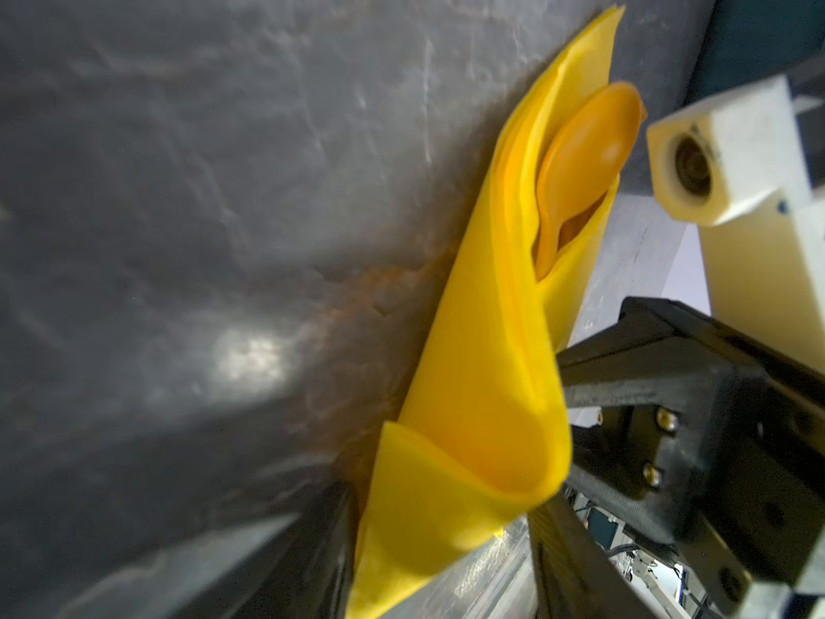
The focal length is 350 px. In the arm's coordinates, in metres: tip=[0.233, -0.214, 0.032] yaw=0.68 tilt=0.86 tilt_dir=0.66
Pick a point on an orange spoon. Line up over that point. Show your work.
Orange spoon: pixel (588, 145)
Spot straight below the gripper: (433, 506)
Gap right in the picture ~ 0.082 m
Gap up in the picture ~ 0.079 m
Picture right, in the arm's axes = (cos(yaw), sin(yaw)) = (cos(0.68), sin(0.68)) = (0.778, 0.629)
Picture up, in the arm's axes = (-sin(yaw), cos(yaw)) = (-0.629, 0.778)
Move = gap right * picture right + gap up * picture up = 0.082 * (0.778, 0.629) + 0.079 * (-0.629, 0.778) = (0.014, 0.113) m
Target = tip + move = (0.233, -0.214) + (0.014, 0.113) = (0.247, -0.101) m
Length of the move = sqrt(0.014**2 + 0.113**2) = 0.114 m
Lined up already (within 0.02 m)? 0.114 >= 0.02, so no
